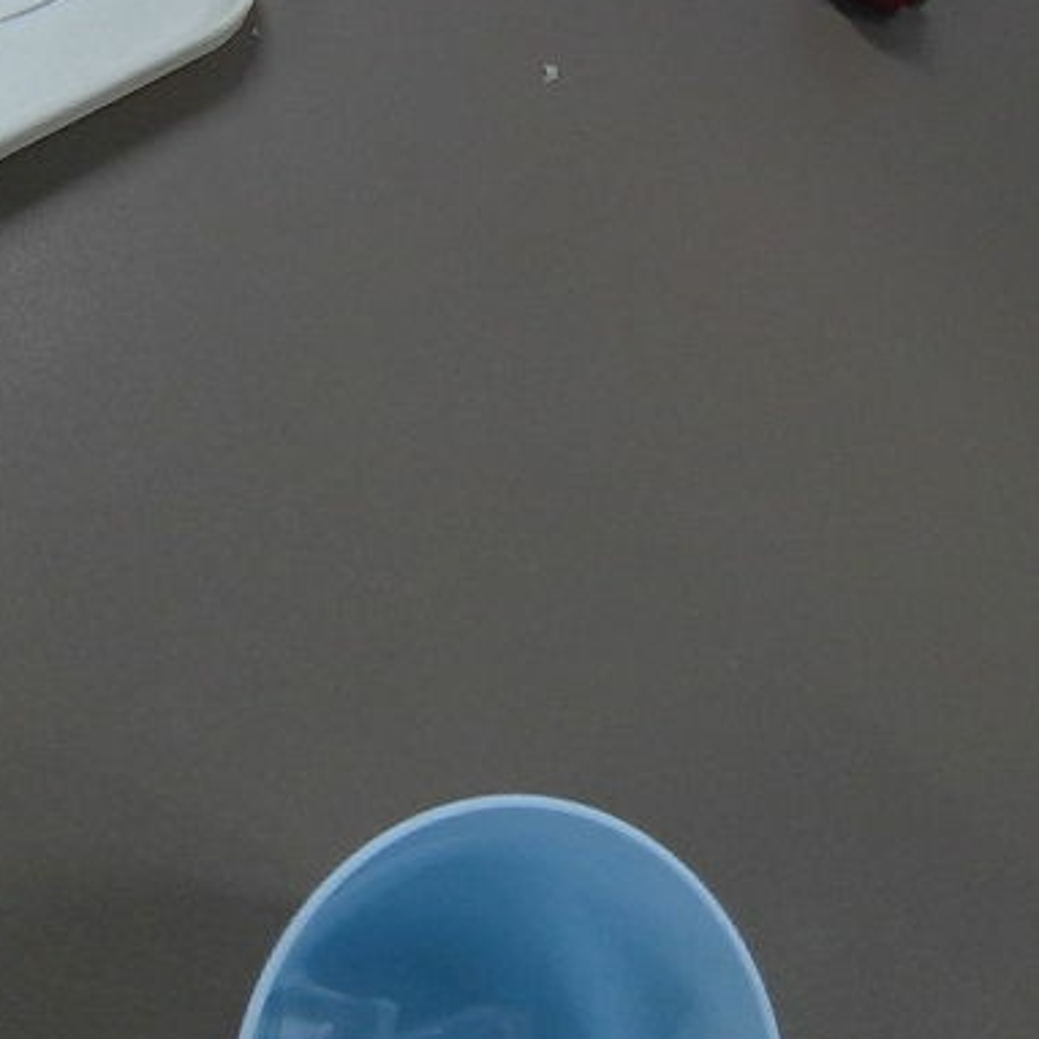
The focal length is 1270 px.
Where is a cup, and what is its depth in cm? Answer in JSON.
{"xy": [531, 928], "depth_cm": 21.2}
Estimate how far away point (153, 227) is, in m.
0.297
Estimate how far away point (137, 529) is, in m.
0.265
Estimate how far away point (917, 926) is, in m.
0.281
